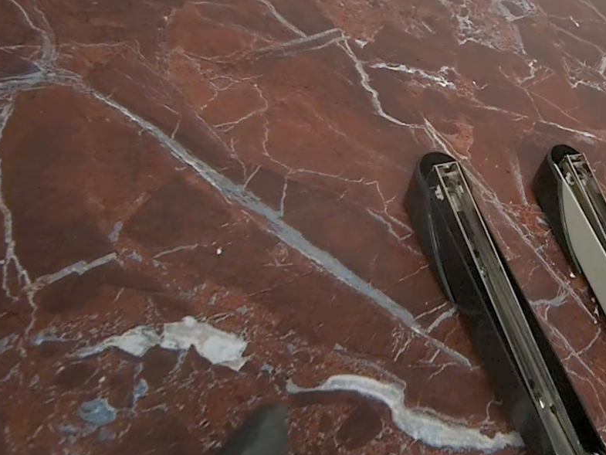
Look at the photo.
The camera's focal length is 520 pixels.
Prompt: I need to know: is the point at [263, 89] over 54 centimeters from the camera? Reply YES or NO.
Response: NO

